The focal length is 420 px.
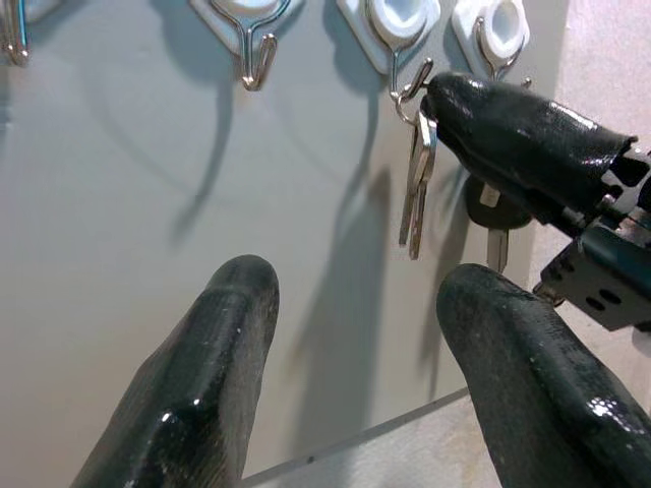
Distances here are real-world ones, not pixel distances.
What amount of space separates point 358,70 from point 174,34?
0.214 ft

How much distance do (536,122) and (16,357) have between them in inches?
6.73

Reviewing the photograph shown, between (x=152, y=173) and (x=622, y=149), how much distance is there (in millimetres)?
144

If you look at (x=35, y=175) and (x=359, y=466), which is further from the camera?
(x=359, y=466)

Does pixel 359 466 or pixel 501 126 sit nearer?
pixel 501 126

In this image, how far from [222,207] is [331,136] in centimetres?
4.8

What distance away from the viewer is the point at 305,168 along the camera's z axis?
15.0 cm

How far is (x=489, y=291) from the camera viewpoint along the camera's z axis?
0.08 meters

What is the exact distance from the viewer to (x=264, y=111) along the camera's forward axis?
0.14 meters

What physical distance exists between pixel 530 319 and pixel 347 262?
10.3 centimetres

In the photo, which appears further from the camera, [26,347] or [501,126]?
[501,126]

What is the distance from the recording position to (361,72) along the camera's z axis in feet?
0.51

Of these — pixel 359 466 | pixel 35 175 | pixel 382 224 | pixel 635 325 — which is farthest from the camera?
pixel 359 466

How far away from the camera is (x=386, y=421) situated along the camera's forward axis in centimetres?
20.5

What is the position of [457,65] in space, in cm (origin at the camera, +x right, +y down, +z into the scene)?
(5.6, -7.7, 17.9)

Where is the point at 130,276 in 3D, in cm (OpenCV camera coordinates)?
(-6.0, 1.0, 12.6)

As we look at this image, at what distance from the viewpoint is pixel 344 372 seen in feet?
0.60

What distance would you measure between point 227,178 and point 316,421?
0.366ft

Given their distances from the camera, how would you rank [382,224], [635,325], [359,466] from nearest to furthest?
[635,325] → [382,224] → [359,466]

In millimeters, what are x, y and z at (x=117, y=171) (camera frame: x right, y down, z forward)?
(-61, -21, 119)

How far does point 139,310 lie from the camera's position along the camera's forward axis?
0.424ft

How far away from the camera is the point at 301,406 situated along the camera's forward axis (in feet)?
0.57

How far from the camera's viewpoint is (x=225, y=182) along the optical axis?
136 millimetres
